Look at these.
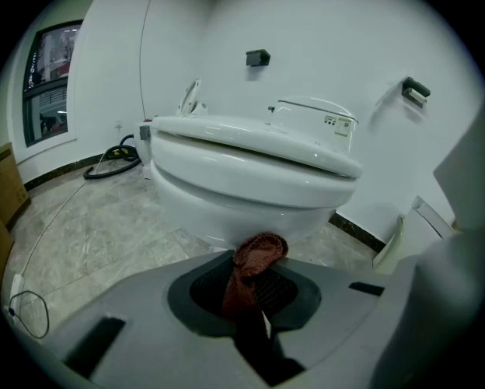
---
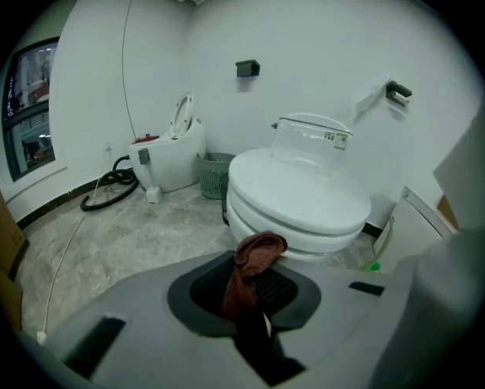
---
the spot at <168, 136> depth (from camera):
95.5 cm.
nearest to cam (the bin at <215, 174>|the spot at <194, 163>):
The bin at <215, 174>.
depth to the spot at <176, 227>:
61.8 cm.
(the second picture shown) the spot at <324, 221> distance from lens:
12.1 cm.
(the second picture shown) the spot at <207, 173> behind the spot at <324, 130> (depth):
35.5 cm.
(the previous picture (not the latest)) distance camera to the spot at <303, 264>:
7.7 cm.
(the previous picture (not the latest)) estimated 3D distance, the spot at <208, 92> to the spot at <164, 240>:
152.4 cm.
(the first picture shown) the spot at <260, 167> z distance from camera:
7.1 cm.
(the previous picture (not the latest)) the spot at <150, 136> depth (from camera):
66.6 cm.
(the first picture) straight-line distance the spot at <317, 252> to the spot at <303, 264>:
62.1 cm.
